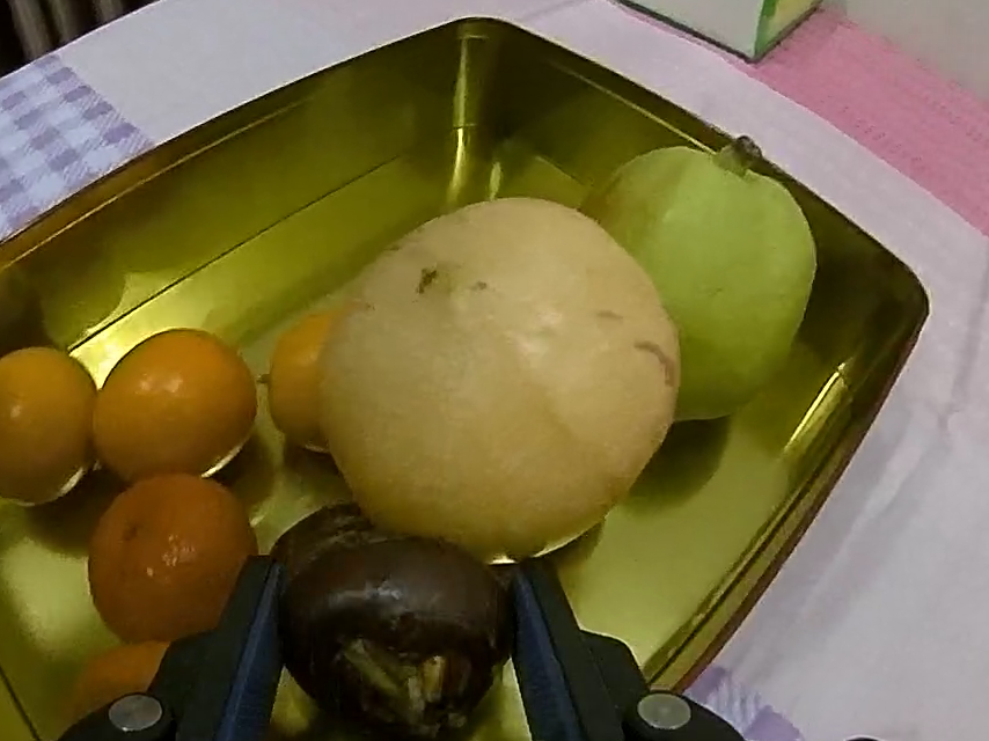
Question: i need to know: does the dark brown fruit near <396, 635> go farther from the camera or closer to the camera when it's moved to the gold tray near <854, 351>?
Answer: farther

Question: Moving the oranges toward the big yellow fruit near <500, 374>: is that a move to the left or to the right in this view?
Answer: right

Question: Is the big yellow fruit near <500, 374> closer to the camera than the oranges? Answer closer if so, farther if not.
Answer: closer

